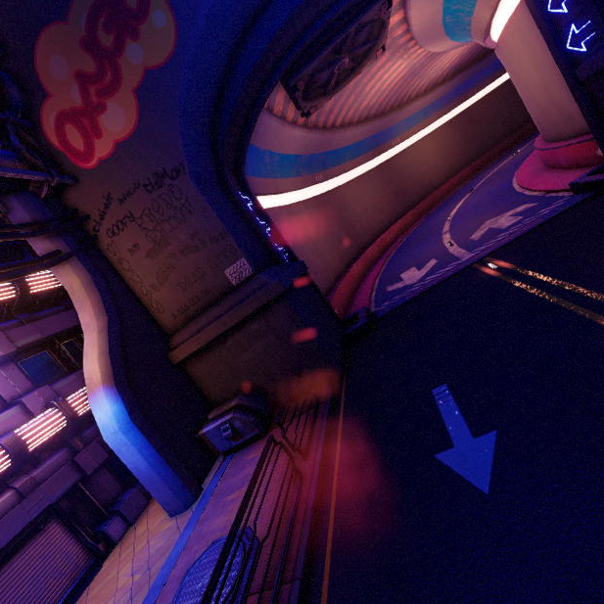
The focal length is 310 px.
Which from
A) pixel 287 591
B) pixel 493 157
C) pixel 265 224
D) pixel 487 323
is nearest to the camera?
pixel 287 591

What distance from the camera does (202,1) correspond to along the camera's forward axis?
907 cm

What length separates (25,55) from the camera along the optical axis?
34.0 feet

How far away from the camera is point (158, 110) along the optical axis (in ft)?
33.1

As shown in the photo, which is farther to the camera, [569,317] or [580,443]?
[569,317]

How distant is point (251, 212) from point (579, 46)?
13112mm

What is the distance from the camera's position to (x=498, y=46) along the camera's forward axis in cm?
1742

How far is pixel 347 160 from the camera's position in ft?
103

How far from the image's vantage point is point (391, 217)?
34.4 m

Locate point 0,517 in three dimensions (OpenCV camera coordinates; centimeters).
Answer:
(-801, 573, 832)

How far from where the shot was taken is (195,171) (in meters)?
10.8

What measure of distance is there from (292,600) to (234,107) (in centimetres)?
1423

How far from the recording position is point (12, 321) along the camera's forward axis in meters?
11.2

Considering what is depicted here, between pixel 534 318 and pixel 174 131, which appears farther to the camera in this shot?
pixel 174 131

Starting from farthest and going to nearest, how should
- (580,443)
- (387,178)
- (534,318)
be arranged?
(387,178) > (534,318) > (580,443)

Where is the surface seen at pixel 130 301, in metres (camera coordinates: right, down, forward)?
(-6.33, -0.03, 11.61)

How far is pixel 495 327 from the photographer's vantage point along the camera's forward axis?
7927 millimetres

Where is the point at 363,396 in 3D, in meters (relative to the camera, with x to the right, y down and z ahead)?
(1.77, 2.72, 8.94)

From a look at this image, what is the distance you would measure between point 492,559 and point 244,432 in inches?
301

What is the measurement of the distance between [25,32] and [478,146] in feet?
155

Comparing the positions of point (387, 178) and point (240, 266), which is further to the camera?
point (387, 178)

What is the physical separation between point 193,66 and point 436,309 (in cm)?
1128

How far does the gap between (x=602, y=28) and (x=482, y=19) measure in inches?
341
